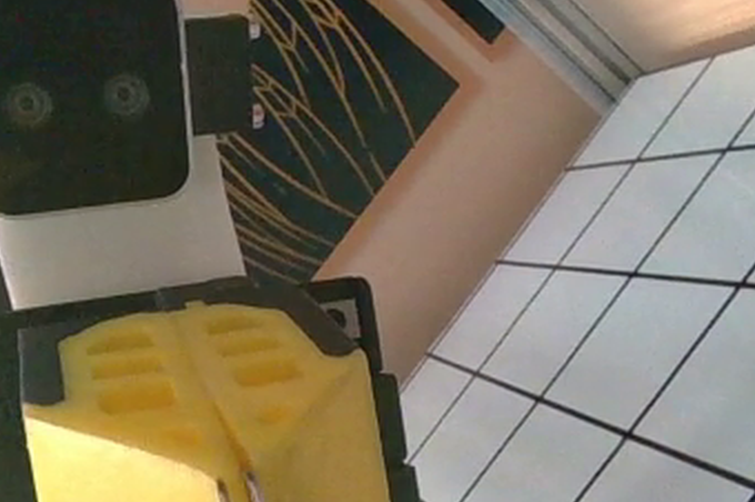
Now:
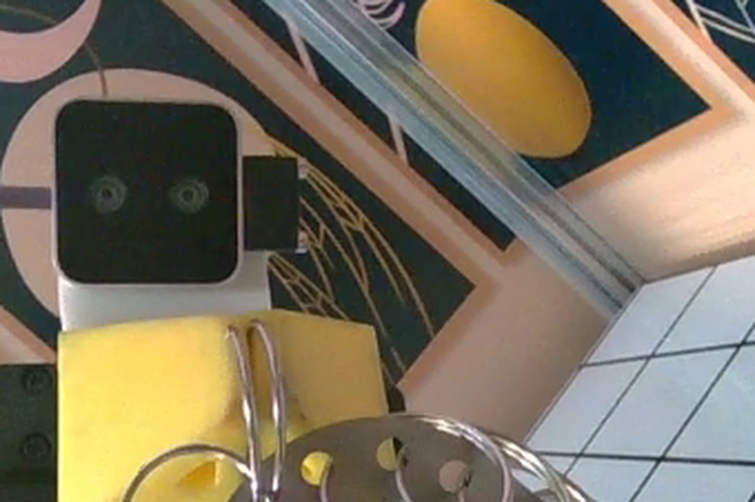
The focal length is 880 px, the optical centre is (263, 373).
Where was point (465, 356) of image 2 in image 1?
[448, 161]
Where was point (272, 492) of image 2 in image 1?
moved
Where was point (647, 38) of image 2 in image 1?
out of view
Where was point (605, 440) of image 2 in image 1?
[581, 253]
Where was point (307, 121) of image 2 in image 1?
out of view
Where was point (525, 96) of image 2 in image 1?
out of view
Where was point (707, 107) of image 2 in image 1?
out of view
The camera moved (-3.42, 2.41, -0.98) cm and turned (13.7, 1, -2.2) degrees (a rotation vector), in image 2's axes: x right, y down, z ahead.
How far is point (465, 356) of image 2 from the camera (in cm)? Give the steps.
Match in image 1: (448, 161)
Lens distortion: small
Corrected for the turn = (448, 161) rotated by (-13.7, -1, 2.2) degrees = (431, 382)
Parallax in x = 431 - 465 = -34 px
Pixels from centre = 431 - 263 = 168 px
Depth = (focal length * move right - pixels from centre * move ahead) / parallax = (880 * (-3.42) - 168 * (-0.98)) / (-34) = (-3009.6 - (-164.64)) / (-34) = -2844.96 / (-34) = 83.7 cm
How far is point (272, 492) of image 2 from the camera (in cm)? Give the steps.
Match in image 1: it moved, so can't triangulate
Estimated depth ~ 11.2 cm
